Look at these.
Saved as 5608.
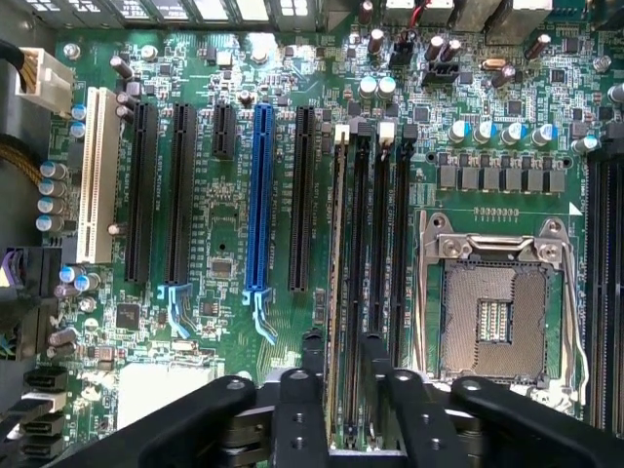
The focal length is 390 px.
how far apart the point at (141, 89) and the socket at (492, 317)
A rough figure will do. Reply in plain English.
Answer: About 21 cm.
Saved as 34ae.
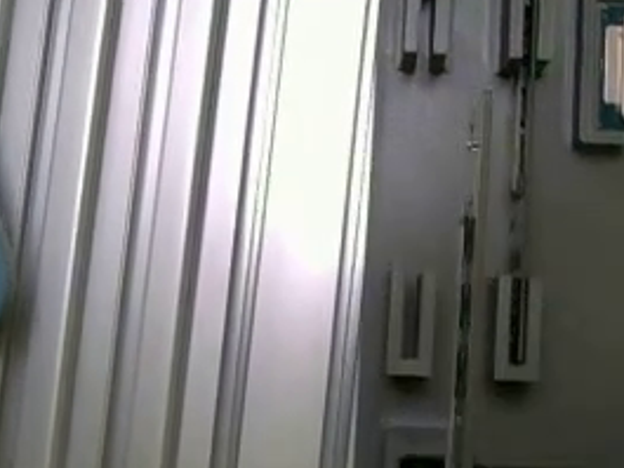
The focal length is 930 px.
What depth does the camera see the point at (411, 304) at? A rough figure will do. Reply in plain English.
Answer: I'd say 32 cm.
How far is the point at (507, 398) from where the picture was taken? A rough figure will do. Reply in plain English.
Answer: The camera is 32 cm from the point at (507, 398).
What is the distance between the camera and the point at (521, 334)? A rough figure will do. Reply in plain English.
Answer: Maybe 31 cm.
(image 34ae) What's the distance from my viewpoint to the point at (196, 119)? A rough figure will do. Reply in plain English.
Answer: About 35 cm.
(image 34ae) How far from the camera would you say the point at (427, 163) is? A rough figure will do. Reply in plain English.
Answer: Depth: 33 cm.
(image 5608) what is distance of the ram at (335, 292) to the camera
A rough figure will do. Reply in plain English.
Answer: Depth: 19 cm.
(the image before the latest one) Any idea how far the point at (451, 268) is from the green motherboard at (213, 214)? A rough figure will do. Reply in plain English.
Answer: Roughly 12 cm in a straight line.
